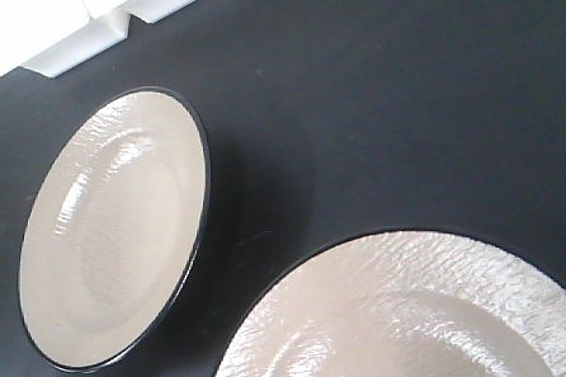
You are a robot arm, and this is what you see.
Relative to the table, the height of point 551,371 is 4cm.
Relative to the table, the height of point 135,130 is 6cm.
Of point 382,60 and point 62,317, point 62,317 is higher.
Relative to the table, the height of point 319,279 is 4cm.
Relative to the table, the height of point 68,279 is 5cm.
